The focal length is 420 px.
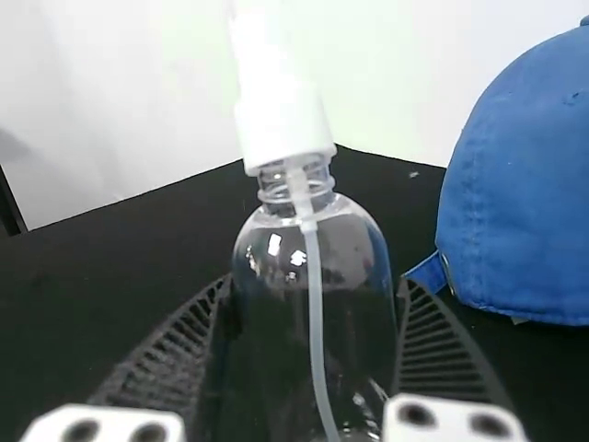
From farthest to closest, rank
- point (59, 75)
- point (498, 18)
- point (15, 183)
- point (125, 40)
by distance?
point (15, 183) > point (59, 75) > point (125, 40) > point (498, 18)

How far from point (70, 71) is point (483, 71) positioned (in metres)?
0.960

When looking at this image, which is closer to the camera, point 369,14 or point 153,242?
point 153,242

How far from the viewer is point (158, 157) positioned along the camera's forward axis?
91.7cm

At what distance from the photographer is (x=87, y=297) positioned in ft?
0.877

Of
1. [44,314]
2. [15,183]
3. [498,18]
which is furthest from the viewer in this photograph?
[15,183]

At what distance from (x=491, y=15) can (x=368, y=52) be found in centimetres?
14.0

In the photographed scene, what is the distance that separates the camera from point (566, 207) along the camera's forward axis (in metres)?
0.174

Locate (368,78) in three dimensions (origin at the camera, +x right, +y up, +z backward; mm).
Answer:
(98, 169, -512)

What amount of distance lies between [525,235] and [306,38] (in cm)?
44.2

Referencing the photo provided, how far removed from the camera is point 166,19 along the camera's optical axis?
70.8 centimetres

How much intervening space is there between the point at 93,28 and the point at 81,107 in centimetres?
26.7

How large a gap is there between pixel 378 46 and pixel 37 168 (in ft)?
4.367

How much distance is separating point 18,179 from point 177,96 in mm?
1081

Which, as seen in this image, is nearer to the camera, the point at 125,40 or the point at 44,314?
the point at 44,314

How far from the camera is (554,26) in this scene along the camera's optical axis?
372 mm

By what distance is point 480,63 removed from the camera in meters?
0.426

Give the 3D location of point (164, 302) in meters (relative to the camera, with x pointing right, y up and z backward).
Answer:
(-0.076, -0.053, -0.255)

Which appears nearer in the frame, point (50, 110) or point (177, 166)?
point (177, 166)

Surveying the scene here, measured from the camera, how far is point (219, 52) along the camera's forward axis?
65.6 cm

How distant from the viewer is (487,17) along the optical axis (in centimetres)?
40.5

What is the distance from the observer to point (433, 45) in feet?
1.472

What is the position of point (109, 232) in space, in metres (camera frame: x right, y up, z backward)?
(-0.148, -0.013, -0.345)
